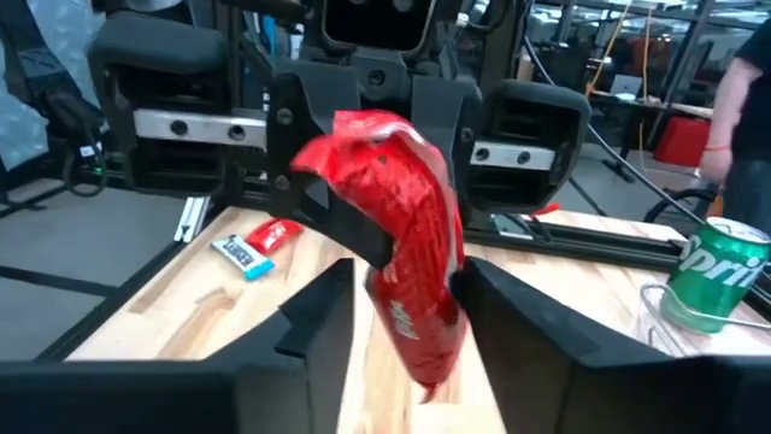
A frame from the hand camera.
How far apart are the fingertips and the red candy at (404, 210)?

3.3 cm

